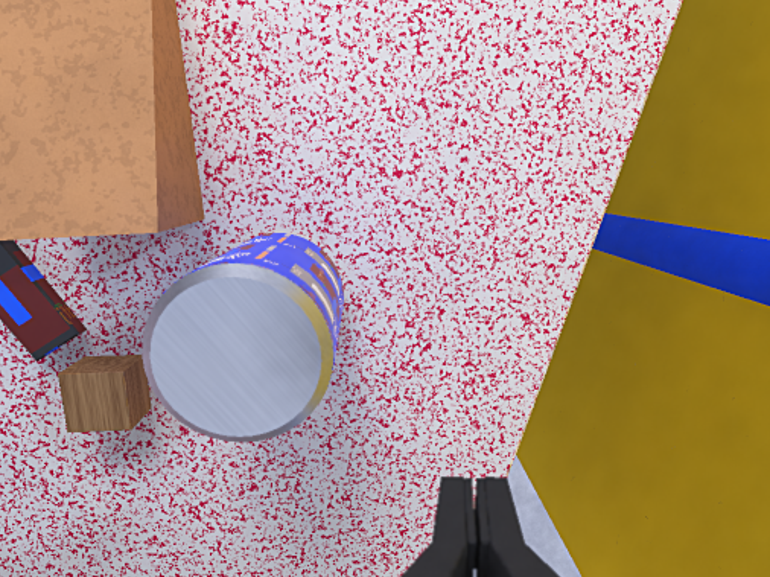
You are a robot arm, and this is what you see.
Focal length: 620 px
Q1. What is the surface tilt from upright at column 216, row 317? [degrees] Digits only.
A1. 90

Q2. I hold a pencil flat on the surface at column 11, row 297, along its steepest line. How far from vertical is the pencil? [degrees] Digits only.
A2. 90

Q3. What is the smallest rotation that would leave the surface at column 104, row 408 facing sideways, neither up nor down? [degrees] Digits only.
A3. 90

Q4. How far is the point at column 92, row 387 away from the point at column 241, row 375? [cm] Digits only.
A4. 13.3

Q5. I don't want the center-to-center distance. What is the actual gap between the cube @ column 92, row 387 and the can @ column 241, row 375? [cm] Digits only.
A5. 4.8

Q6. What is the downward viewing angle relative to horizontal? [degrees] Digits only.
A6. 80

